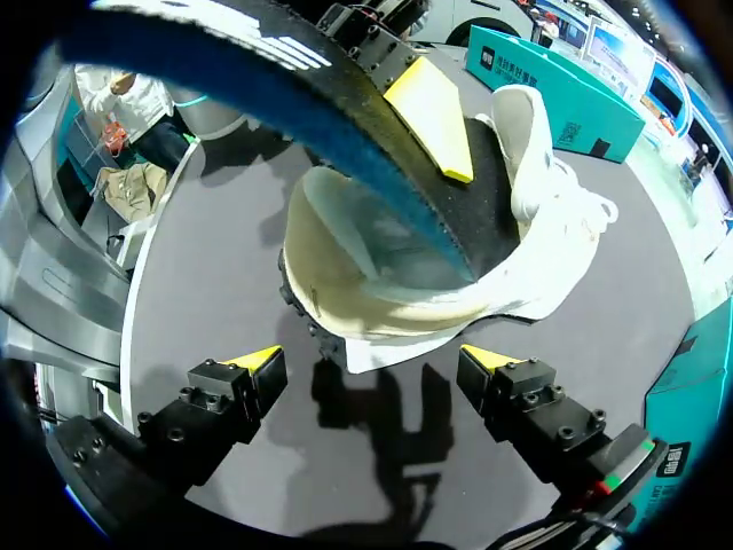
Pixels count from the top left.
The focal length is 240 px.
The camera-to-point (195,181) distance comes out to 0.287 metres.
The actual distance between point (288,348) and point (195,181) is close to 0.305 metres.
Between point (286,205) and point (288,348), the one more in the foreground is point (288,348).
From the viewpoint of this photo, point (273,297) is 0.196 metres away.
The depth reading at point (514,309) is 0.166 metres.
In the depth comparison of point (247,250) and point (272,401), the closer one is point (272,401).
